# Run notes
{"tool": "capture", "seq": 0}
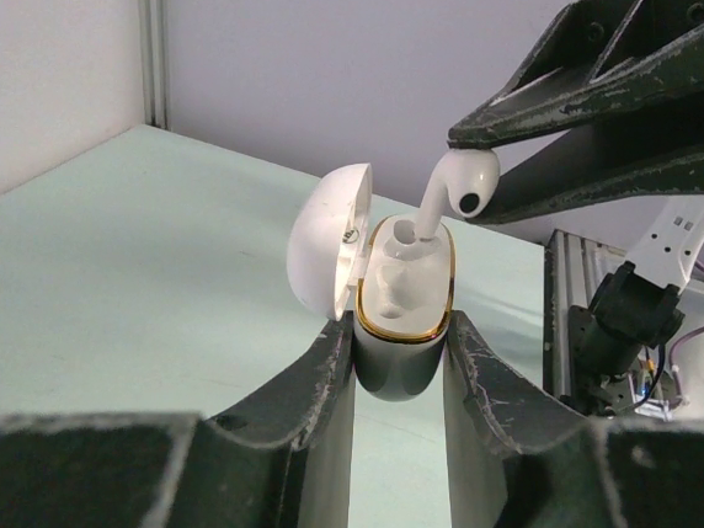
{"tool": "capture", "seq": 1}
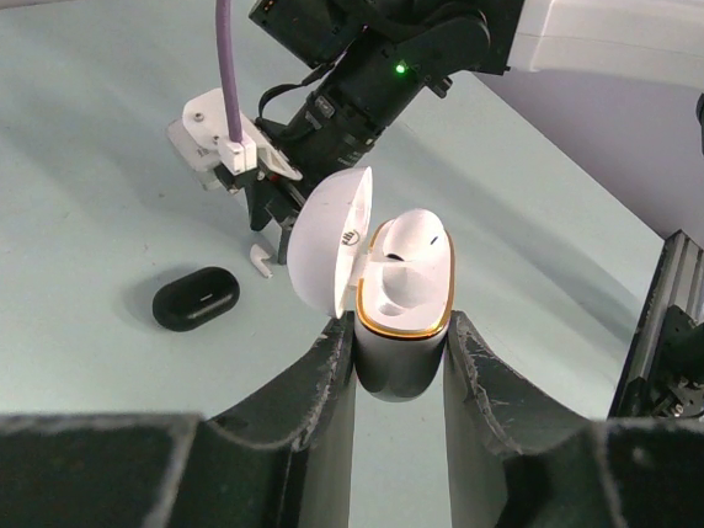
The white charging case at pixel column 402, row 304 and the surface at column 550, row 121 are 85.4 cm apart.
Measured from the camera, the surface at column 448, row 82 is 35.8 cm away.
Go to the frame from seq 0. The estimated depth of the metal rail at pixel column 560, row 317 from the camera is 67.8 cm.
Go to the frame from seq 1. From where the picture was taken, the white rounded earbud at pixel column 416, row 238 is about 13.6 cm away.
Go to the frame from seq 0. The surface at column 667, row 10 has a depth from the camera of 14.3 cm.
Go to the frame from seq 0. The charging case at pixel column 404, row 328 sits 11.9 cm from the camera.
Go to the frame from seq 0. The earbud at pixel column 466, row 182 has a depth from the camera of 12.6 cm.
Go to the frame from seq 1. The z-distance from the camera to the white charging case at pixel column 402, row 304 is 12.2 cm.
